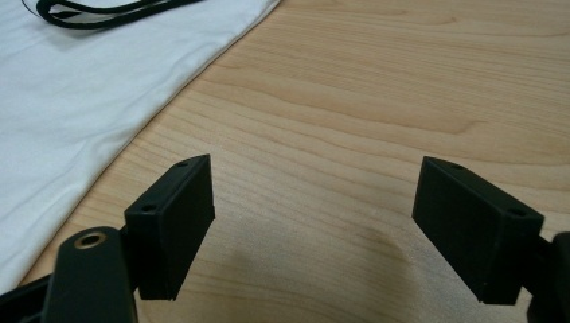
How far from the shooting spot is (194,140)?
147 millimetres

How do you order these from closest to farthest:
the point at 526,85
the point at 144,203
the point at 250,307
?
the point at 144,203 < the point at 250,307 < the point at 526,85

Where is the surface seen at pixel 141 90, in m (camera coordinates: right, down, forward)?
(-0.082, -0.040, 0.167)

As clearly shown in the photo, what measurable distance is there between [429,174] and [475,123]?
0.080 metres

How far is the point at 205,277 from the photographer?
0.352ft

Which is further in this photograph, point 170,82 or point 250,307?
point 170,82

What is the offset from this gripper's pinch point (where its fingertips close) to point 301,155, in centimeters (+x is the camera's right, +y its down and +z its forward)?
(-0.1, -0.9, 2.5)

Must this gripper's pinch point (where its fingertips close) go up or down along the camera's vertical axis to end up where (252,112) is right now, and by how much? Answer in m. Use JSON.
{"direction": "up", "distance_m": 0.033}

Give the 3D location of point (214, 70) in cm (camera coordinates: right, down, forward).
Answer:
(-4.3, -5.5, 17.9)

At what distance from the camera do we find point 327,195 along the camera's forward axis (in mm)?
125

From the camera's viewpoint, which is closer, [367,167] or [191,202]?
[191,202]

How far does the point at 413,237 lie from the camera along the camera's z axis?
0.112 meters

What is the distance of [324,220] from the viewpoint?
118 millimetres

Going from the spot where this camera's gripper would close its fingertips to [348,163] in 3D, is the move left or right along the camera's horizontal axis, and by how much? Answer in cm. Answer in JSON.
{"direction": "right", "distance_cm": 2.1}

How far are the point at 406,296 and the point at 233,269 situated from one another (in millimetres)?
62

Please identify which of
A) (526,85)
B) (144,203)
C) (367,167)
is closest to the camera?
(144,203)

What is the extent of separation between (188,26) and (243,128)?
0.108m

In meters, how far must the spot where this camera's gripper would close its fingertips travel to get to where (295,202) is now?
0.016

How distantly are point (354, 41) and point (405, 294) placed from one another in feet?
0.502

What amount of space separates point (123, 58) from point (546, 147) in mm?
239

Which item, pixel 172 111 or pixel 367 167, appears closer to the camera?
pixel 367 167

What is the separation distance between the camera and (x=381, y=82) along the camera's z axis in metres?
0.165

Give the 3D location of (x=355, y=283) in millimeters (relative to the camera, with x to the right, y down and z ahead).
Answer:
(25, 43, 104)

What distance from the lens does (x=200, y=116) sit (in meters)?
0.156

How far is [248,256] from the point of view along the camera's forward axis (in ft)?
0.364

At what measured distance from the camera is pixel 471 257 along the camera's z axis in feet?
0.235

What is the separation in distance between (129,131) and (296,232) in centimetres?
9.9
